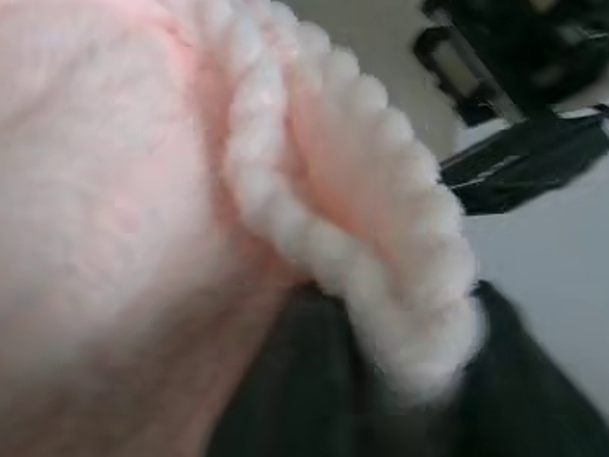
How far is point <530, 123> from where the picture was taken? Tell me briefly.
Along the camera's viewing axis, point <530, 123> is 155 millimeters out.
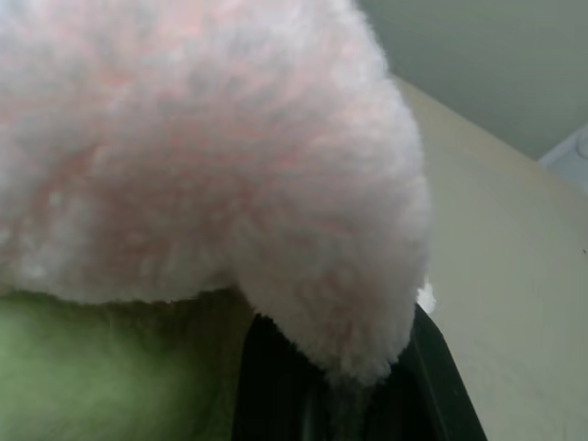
How far is point <546, 422> from where the picture was taken? Tell me briefly.
Along the camera's viewing axis, point <546, 422> is 242 millimeters out.
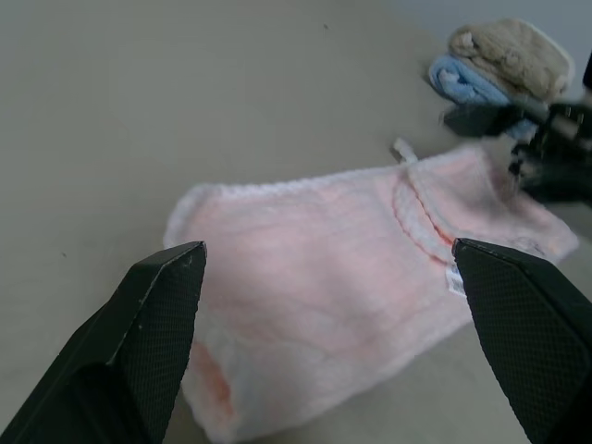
How far is point <64, 299> from where the picture was taken? Tell me briefly.
Along the camera's viewing axis, point <64, 299> is 148 millimeters out.
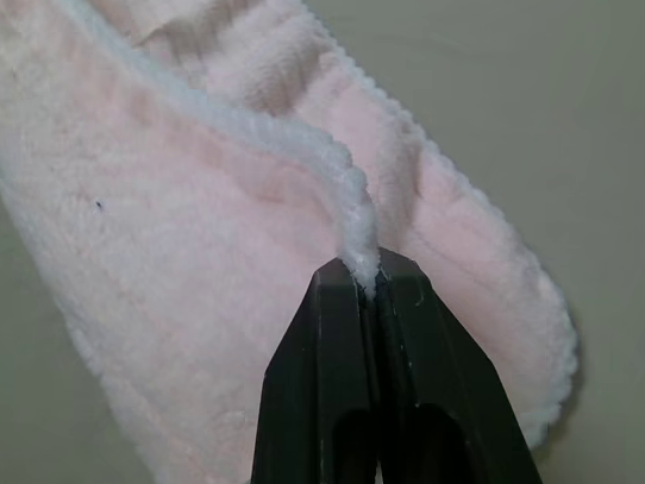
How far is point <540, 441> from where the picture was taken? Tell me briefly.
Along the camera's viewing axis, point <540, 441> is 131 millimeters out.
